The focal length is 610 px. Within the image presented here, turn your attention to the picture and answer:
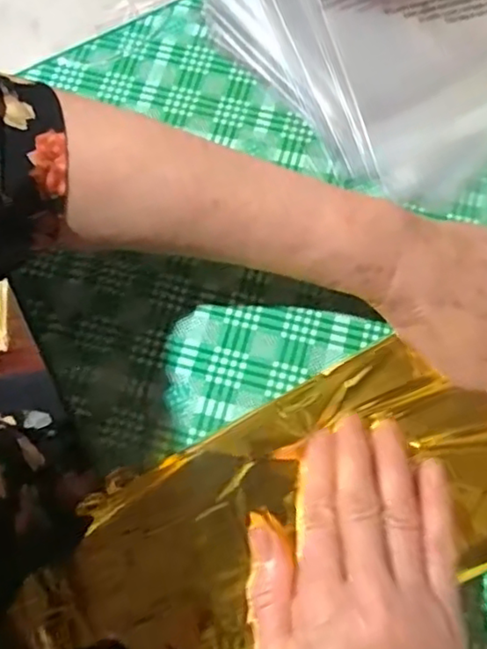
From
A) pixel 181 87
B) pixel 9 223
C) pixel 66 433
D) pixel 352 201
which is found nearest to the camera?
pixel 9 223

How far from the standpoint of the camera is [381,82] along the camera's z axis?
37.6 cm

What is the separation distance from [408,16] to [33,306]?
0.308 m

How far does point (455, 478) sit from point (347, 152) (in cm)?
19.9

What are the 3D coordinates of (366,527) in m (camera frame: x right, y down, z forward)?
(0.059, 0.094, 0.300)

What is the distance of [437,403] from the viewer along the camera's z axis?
345 millimetres

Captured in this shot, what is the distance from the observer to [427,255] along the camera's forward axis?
312 mm

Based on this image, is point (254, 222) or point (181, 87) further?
point (181, 87)

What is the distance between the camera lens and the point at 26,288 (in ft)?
1.225

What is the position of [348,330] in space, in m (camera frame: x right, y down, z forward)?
(0.062, 0.003, 0.358)

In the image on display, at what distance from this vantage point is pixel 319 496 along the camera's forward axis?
31.9 centimetres

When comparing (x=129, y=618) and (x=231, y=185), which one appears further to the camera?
(x=129, y=618)

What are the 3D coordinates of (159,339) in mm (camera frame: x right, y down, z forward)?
(-48, 8, 366)

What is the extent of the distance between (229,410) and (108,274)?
0.109 metres

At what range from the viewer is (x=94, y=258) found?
14.88 inches

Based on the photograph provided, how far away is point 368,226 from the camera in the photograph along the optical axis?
30.6cm

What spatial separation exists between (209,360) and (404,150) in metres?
0.176

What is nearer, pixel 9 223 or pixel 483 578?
pixel 9 223

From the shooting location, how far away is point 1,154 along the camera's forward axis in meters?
0.265

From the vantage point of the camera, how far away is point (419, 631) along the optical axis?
0.911ft

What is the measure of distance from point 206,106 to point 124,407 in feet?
0.645

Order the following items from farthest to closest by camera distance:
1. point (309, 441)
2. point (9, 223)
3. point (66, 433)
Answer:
point (66, 433)
point (309, 441)
point (9, 223)

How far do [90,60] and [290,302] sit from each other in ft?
0.714
